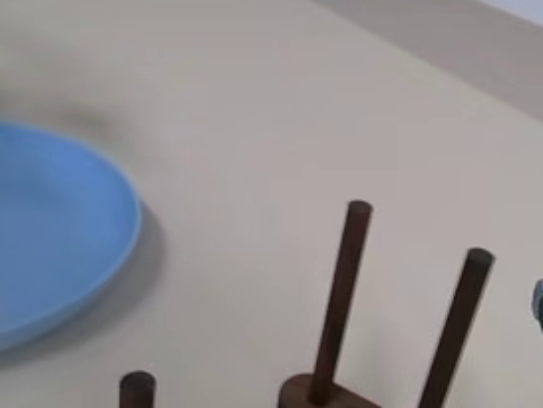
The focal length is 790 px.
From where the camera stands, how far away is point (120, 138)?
1.551 feet

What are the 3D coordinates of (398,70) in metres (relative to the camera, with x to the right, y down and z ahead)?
(0.103, -0.108, 0.664)

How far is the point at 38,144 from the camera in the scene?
40.4 centimetres

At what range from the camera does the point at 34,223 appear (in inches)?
14.41

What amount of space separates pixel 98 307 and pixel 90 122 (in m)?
0.193

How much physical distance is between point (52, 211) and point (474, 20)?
1.851 feet

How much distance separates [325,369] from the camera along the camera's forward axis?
10.61 inches

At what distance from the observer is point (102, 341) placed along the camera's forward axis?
0.991ft

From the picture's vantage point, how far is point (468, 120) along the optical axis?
0.577m

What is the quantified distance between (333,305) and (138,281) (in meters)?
0.115

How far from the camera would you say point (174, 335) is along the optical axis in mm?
312

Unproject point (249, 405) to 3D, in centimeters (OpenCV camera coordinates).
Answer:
(-0.8, 7.4, 28.5)

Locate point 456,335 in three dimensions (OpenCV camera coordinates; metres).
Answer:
(0.056, 0.040, 0.243)

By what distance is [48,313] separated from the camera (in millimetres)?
280

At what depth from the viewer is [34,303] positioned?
0.309 m

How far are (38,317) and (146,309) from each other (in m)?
0.057
